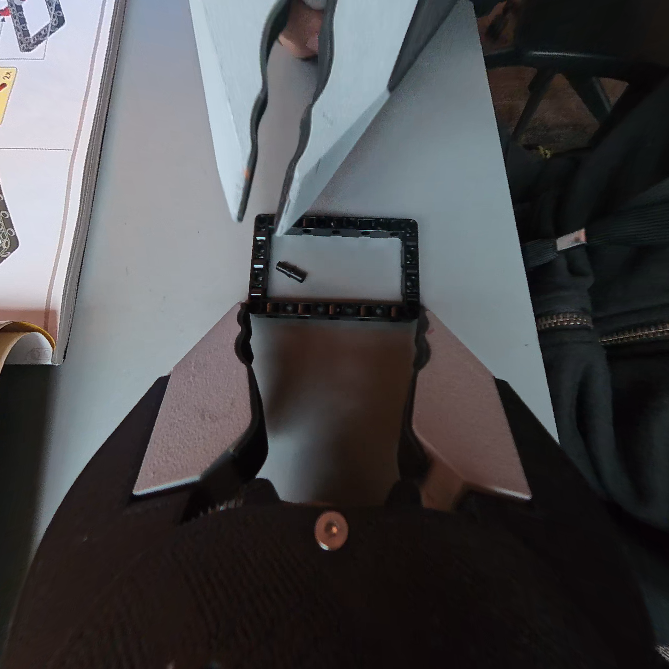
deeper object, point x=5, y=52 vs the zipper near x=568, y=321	Point x=5, y=52.
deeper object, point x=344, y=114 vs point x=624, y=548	Point x=624, y=548.
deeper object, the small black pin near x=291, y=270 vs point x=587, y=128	Point x=587, y=128.
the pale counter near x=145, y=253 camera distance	6.1 inches.
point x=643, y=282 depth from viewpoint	5.6 inches.
